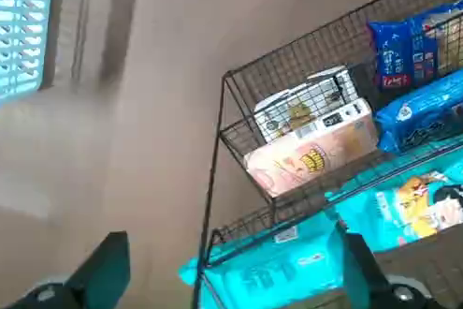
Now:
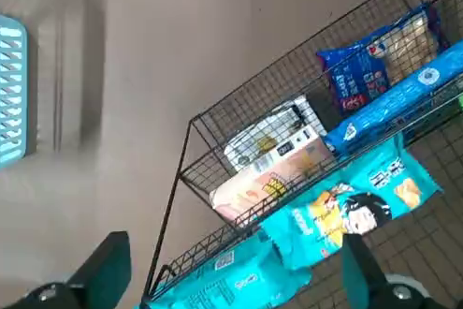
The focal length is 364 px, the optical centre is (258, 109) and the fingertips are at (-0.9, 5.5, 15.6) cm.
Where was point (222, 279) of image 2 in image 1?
[284, 254]
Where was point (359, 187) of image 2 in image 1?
[453, 177]
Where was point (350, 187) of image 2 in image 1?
[444, 177]
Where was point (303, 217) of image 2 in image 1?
[387, 202]
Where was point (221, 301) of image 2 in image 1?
[280, 277]
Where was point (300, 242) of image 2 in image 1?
[376, 226]
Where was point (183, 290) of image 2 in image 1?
[240, 260]
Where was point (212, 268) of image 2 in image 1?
[272, 240]
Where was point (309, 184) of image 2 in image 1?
[399, 169]
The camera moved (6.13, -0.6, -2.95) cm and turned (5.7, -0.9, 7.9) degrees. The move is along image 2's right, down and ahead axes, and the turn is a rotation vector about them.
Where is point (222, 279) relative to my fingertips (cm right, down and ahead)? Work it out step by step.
Match in image 1: (284, 254)
Lens distortion: small
Without the rotation = (284, 254) rotated by (-5.7, 0.9, -7.9) degrees = (314, 292)
Disparity in x = 314 − 222 = 92 px
Pixels from centre = 314 − 258 = 56 px
Depth = (focal length × move right − pixels from centre × move ahead) ÷ disparity = (364 × 6.13 − 56 × (-2.95)) ÷ 92 = (2231.32 − (-165.2)) ÷ 92 = 2396.52 ÷ 92 = 26.0 cm
Right of the camera = (x − centre x) × depth ÷ focal length = (222 − 258) × 26.0 ÷ 364 = -2.6 cm
Down from the camera = (y − centre y) × depth ÷ focal length = (279 − 109) × 26.0 ÷ 364 = 12.1 cm
Offset = (right, down, depth) − fingertips = (-2.6, 12.1, 26.0) − (-0.9, 5.5, 15.6) = (-1.7, 6.6, 10.4) cm
Between the fingers? no
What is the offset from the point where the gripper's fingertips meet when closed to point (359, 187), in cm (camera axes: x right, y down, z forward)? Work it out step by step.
Match in image 1: (453, 177)
Lens distortion: small
Without the rotation = (453, 177) rotated by (-5.7, 0.9, -7.9) degrees = (475, 187)
Disparity in x = 475 − 359 = 116 px
Pixels from centre = 475 − 258 = 217 px
Depth = (focal length × move right − pixels from centre × move ahead) ÷ disparity = (364 × 6.13 − 217 × (-2.95)) ÷ 116 = (2231.32 − (-640.15)) ÷ 116 = 2871.47 ÷ 116 = 24.8 cm
Right of the camera = (x − centre x) × depth ÷ focal length = (359 − 258) × 24.8 ÷ 364 = 6.9 cm
Down from the camera = (y − centre y) × depth ÷ focal length = (187 − 109) × 24.8 ÷ 364 = 5.3 cm
Offset = (right, down, depth) − fingertips = (6.9, 5.3, 24.8) − (-0.9, 5.5, 15.6) = (7.8, -0.2, 9.2) cm
Between the fingers? no
